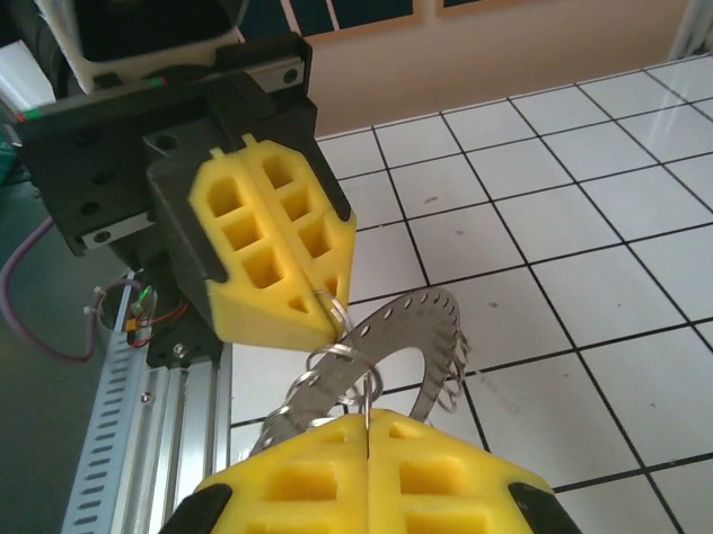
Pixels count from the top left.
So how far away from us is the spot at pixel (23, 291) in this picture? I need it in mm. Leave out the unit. 517
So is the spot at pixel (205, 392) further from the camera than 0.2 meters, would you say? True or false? True.
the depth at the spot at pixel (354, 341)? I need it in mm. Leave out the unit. 133
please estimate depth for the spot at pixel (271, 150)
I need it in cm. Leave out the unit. 13.6
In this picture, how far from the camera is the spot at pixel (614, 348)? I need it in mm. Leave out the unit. 369
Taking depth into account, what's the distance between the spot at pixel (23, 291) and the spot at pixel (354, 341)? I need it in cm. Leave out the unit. 54.8
